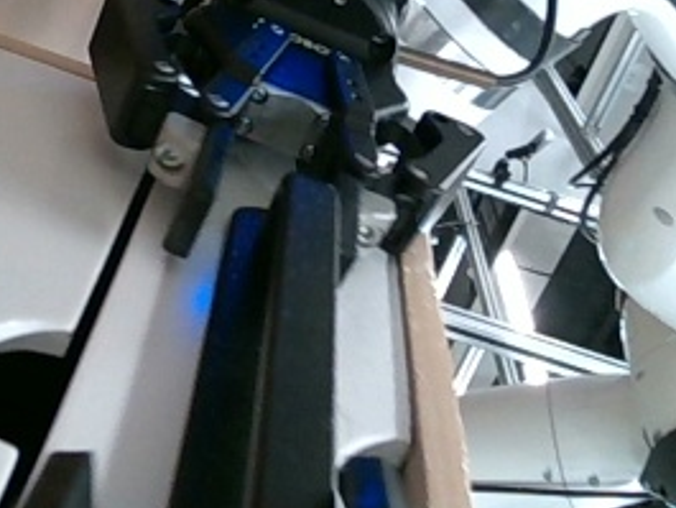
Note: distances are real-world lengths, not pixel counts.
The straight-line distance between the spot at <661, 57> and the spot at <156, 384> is 39.9 cm.
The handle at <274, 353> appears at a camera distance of 18.9 cm.
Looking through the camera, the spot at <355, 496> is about 14.9 cm away.
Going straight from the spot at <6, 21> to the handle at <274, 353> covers 44.2 cm.
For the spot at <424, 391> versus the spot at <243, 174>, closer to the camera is the spot at <424, 391>.
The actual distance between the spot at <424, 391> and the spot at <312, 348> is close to 7.0 cm.
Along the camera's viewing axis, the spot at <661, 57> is 52.5 cm out.
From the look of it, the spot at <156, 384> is 21.3 cm from the camera.
